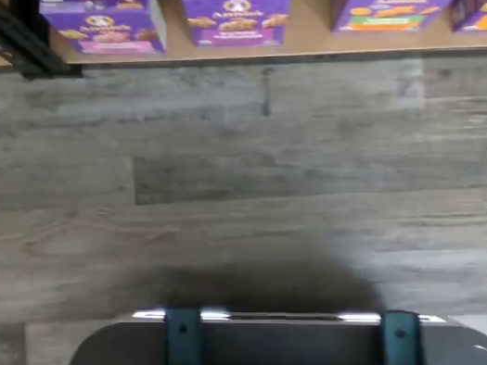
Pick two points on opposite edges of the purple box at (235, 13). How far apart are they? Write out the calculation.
Physical size ≈ 13.9 cm
Edges: (186, 13), (288, 13)
Apparent size = 288 − 186 = 102 px
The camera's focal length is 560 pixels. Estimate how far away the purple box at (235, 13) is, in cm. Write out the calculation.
Depth = focal length × physical size / apparent size = 560 × 13.9 / 102 = 76.3 cm
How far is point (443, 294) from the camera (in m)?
0.938
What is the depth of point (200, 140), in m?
0.968
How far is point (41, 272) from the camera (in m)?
0.974
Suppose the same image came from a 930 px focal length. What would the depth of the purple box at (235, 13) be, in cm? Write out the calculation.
Depth = focal length × physical size / apparent size = 930 × 13.9 / 102 = 126.7 cm
